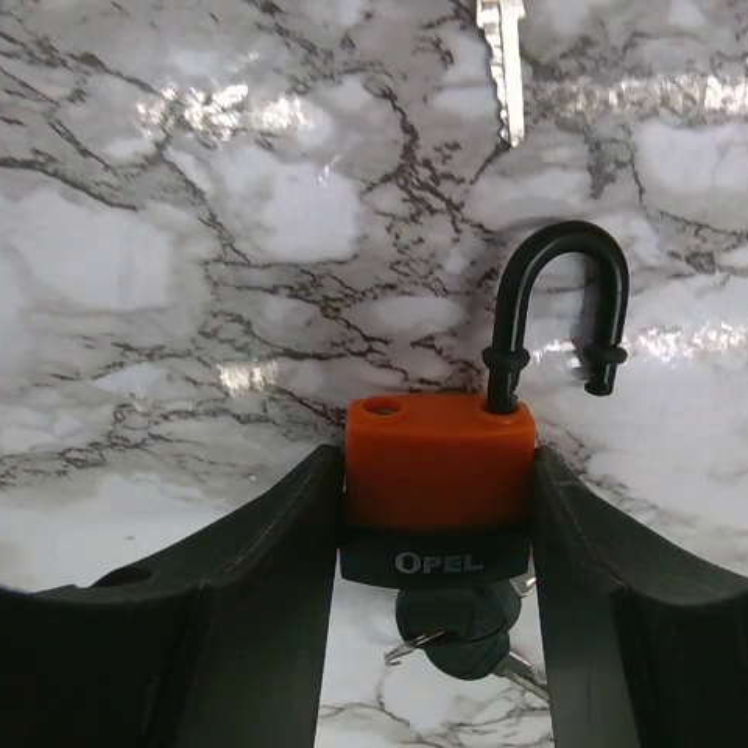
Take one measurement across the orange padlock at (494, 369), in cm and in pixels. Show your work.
Actual size ~ 9.0 cm
Edge pixels: (390, 586), (566, 222)
Apparent size = sqrt((566 - 390)**2 + (586 - 222)**2) = 404 px
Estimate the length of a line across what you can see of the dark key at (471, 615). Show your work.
Actual size ~ 3.5 cm
Edge pixels: (396, 620), (519, 612)
Apparent size = sqrt((519 - 396)**2 + (620 - 612)**2) = 123 px
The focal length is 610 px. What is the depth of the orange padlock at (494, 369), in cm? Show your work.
Depth = focal length * actual size / apparent size = 610 * 9.0 / 404 = 13.6 cm
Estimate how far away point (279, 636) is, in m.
0.090
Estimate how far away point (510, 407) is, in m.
0.137
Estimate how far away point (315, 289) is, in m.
0.136
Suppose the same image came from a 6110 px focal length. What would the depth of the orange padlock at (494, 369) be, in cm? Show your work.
Depth = focal length * actual size / apparent size = 6110 * 9.0 / 404 = 136.1 cm
